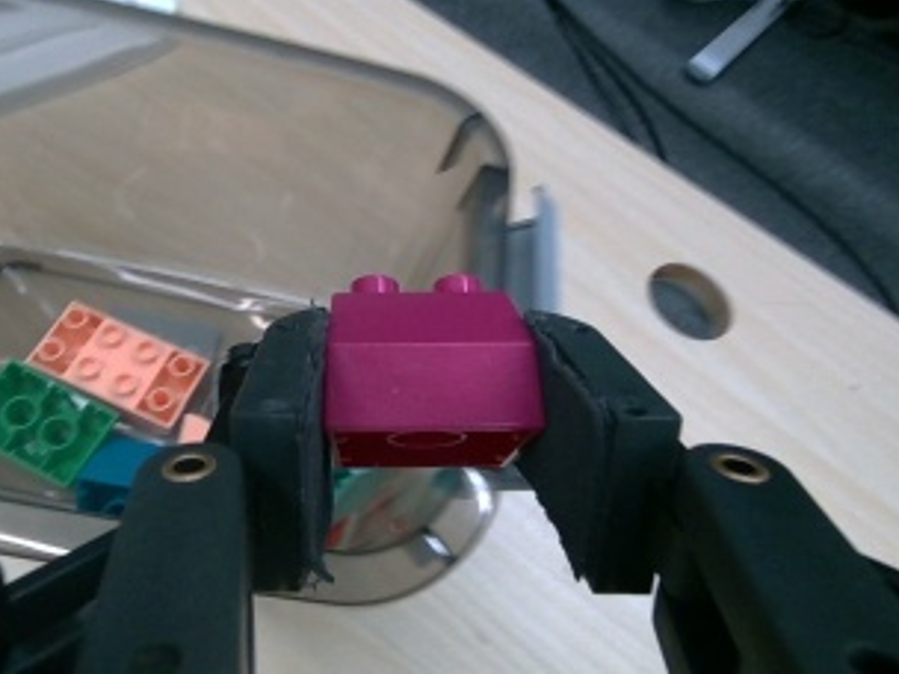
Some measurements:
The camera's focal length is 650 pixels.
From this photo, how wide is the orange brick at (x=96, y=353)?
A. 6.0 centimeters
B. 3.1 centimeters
B
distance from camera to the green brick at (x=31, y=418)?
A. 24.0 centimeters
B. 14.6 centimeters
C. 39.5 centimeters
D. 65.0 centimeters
A
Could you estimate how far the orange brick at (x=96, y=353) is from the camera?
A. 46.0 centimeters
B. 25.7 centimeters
B
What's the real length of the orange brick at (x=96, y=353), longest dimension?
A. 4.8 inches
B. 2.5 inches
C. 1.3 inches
B
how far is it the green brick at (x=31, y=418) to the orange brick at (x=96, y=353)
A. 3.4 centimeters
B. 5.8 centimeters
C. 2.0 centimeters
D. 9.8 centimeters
A
